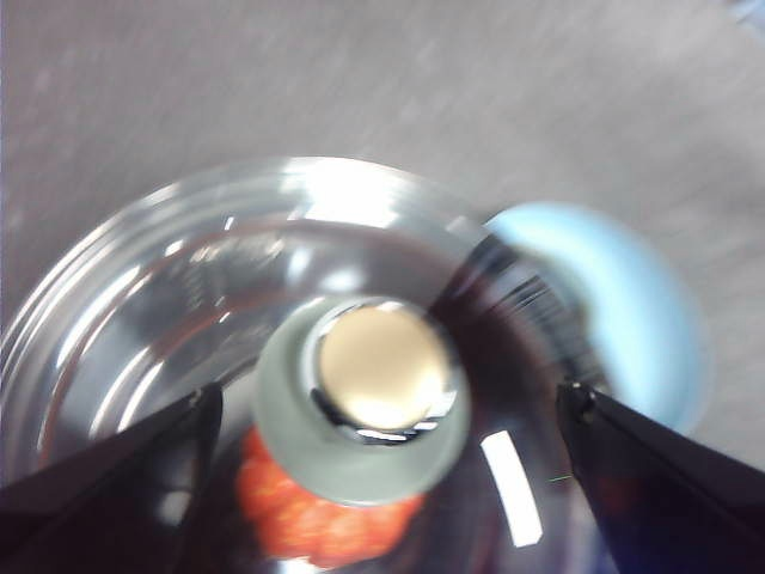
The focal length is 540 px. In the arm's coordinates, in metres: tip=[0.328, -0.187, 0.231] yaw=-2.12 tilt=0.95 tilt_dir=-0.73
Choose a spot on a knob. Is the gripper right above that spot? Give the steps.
Knob: at (365, 400)
Going straight down, the gripper lands at: (373, 423)
Error right in the picture ≈ -0.003 m
Error up in the picture ≈ 0.006 m
Picture right, in the arm's axes = (cos(yaw), sin(yaw)) = (cos(-2.12), sin(-2.12)) = (-0.522, -0.853)
Picture up, in the arm's axes = (-sin(yaw), cos(yaw)) = (0.853, -0.522)
Move = error right * picture right + error up * picture up = -0.003 * (-0.522, -0.853) + 0.006 * (0.853, -0.522) = (0.007, -0.001) m
New position = tip + move = (0.328, -0.187) + (0.007, -0.001) = (0.335, -0.188) m
Length of the move = sqrt(0.007^2 + (-0.001)^2) = 0.007 m
Lined up (within 0.02 m)? 0.007 < 0.02, so yes
